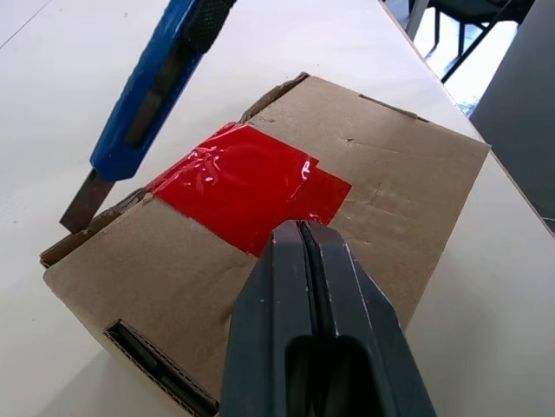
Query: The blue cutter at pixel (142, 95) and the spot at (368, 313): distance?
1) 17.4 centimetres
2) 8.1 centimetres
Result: 2)
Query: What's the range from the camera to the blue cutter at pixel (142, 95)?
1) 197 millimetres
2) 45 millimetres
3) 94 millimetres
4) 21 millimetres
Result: 3)
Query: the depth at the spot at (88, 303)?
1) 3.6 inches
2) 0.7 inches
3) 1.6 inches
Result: 1)
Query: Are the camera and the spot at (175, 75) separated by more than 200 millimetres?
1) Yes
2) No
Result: 2)
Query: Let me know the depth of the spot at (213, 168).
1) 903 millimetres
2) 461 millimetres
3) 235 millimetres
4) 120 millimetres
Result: 4)
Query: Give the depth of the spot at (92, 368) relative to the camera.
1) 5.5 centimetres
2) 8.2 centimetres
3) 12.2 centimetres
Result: 3)
